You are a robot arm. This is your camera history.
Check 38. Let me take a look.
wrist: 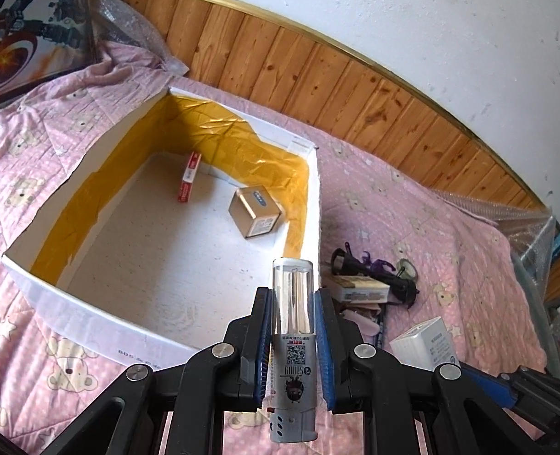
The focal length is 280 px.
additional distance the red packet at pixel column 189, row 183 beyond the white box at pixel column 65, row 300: 0.219 m
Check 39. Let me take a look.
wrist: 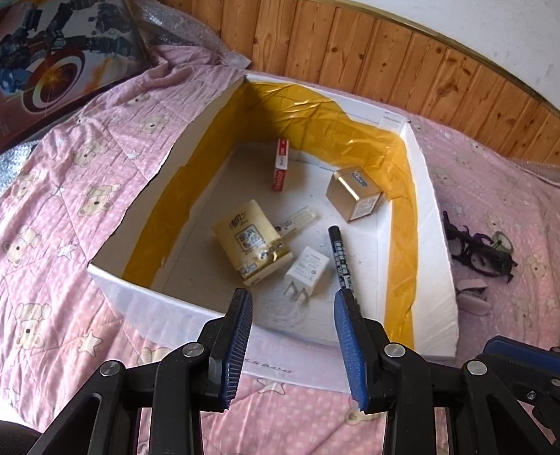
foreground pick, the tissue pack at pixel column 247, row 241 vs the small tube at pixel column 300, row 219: the tissue pack
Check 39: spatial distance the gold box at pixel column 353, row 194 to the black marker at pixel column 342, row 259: 0.077 m
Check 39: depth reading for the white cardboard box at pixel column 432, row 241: 0.200 m
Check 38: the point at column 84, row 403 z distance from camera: 0.168 m
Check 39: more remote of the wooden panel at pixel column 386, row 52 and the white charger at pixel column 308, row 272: the wooden panel
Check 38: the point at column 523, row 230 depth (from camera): 0.791 m
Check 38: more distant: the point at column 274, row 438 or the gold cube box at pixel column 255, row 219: the gold cube box at pixel column 255, row 219
